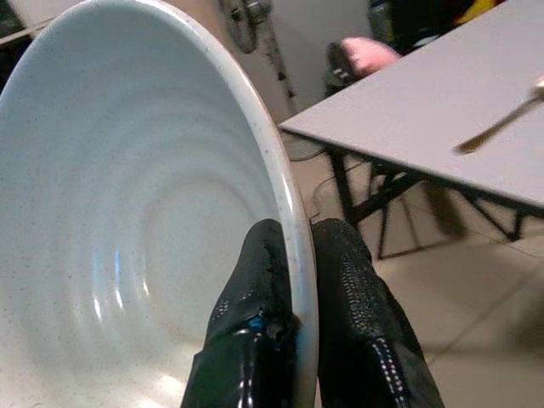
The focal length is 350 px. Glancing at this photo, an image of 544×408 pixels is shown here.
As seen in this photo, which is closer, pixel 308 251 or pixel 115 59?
pixel 308 251

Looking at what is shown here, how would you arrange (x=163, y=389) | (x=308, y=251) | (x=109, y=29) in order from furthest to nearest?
1. (x=163, y=389)
2. (x=109, y=29)
3. (x=308, y=251)

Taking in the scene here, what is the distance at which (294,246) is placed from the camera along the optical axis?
0.07 metres

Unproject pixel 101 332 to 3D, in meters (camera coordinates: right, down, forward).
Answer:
(-0.071, 0.056, 0.147)

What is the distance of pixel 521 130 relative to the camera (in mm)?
351

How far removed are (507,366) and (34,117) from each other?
3.321 ft

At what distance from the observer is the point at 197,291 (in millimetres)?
131

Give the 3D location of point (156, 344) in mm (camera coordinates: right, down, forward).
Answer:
(-46, 58, 141)

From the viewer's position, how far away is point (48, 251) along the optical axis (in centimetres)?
15.1

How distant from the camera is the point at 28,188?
0.470ft

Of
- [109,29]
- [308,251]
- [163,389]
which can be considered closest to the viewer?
[308,251]

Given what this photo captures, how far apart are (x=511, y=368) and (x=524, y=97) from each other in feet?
2.26

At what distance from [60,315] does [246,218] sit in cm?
10.1

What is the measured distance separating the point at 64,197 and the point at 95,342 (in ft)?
0.21

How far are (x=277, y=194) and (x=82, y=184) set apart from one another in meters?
0.11

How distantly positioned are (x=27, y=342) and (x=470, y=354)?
0.96 metres

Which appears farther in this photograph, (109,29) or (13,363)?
(13,363)

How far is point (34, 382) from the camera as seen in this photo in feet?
0.46

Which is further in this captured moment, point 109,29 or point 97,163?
point 97,163

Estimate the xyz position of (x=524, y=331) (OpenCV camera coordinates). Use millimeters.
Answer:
(616, 315, 830)

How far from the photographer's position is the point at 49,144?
5.40 inches

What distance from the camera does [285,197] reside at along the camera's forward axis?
0.07 m

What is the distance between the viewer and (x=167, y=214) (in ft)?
0.46
